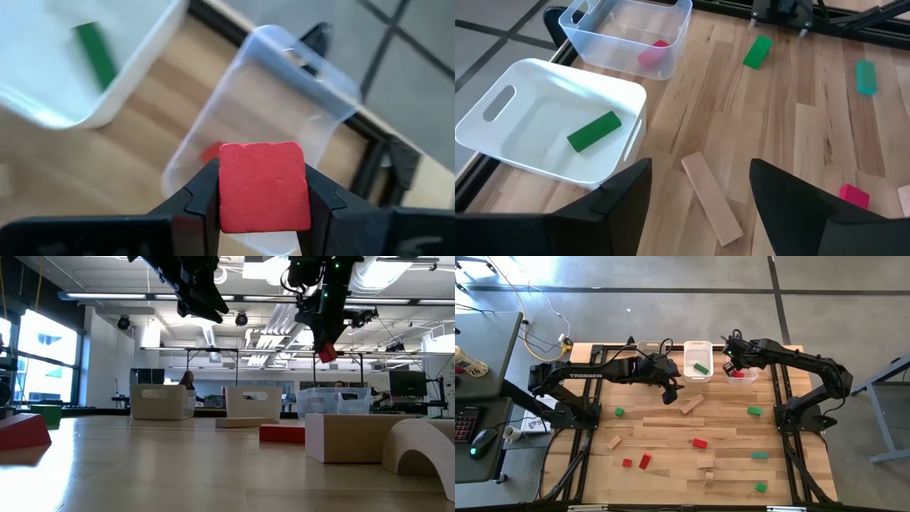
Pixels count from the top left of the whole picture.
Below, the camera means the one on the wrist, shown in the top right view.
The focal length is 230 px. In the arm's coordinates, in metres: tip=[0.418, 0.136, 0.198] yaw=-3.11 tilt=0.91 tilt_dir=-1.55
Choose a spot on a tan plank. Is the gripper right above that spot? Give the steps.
Tan plank: at (712, 206)
Spot straight below the gripper: (691, 234)
Gap right in the picture ≈ 0.026 m
Gap up in the picture ≈ 0.030 m
Picture right, in the arm's axes = (cos(yaw), sin(yaw)) = (cos(-3.11), sin(-3.11)) = (-1.000, -0.032)
Picture up, in the arm's axes = (-sin(yaw), cos(yaw)) = (0.032, -1.000)
Move = gap right × picture right + gap up × picture up = 0.026 × (-1.000, -0.032) + 0.030 × (0.032, -1.000) = (-0.025, -0.031) m
Goal = tip + move = (0.418, 0.136) + (-0.025, -0.031) = (0.393, 0.105) m
Length of the move = √((-0.025)² + (-0.031)²) = 0.040 m
Lined up (within 0.02 m)? 0.040 ≥ 0.02, so no
